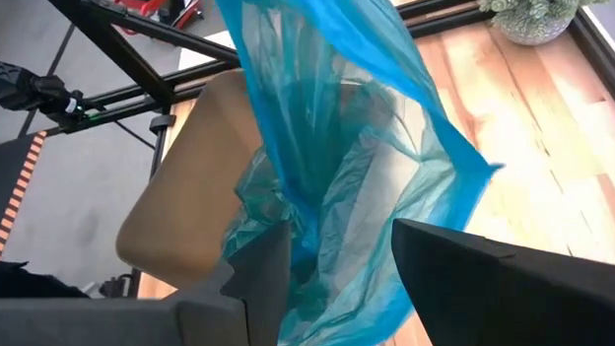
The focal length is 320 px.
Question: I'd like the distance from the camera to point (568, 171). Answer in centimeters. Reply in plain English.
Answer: From the viewpoint of this photo, point (568, 171) is 40.4 centimeters away.

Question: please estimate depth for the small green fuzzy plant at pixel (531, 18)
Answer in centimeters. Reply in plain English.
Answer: Seen from the camera, the small green fuzzy plant at pixel (531, 18) lies at a depth of 42.6 centimeters.

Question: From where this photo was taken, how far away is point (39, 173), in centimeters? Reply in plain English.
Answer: In camera coordinates, point (39, 173) has a depth of 200.4 centimeters.

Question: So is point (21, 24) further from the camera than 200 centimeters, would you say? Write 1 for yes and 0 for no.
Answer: 1

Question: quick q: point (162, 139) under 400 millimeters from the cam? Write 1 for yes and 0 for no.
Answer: 0

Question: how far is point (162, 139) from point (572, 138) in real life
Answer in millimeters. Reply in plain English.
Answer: A straight line from point (572, 138) to point (162, 139) would be 692 millimeters long.

